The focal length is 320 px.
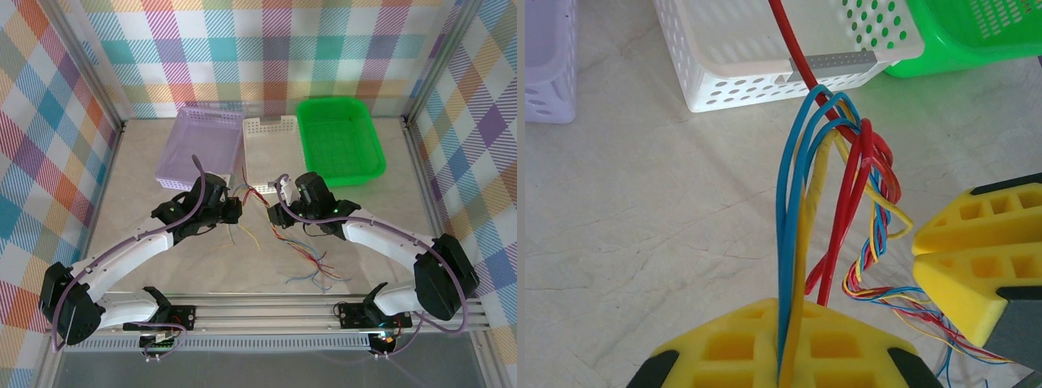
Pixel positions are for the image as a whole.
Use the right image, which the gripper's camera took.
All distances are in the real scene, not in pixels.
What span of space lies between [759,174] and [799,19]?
0.179m

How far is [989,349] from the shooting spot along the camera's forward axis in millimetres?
126

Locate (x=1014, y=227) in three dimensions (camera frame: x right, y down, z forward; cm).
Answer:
(9.9, 1.4, 13.2)

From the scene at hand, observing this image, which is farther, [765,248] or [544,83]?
[765,248]

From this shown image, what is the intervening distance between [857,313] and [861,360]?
249mm

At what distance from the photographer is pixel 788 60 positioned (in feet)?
0.707

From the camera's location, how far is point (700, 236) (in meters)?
0.249

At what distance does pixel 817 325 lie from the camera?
7.3 cm

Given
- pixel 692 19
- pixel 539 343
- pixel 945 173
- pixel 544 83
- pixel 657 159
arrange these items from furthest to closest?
1. pixel 945 173
2. pixel 692 19
3. pixel 657 159
4. pixel 539 343
5. pixel 544 83

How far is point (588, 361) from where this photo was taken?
0.672 feet

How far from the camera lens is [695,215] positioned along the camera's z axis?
9.89 inches

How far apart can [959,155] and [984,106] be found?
0.103 m

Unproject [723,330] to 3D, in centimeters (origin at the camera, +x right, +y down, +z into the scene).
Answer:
(-1.2, 3.1, 7.1)

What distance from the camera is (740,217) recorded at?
0.870 feet

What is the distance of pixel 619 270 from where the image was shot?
222 mm

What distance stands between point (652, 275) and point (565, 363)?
0.072m

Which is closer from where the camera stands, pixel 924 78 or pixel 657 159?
pixel 657 159

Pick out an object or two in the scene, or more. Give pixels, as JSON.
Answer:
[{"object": "cables", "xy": [848, 162]}]
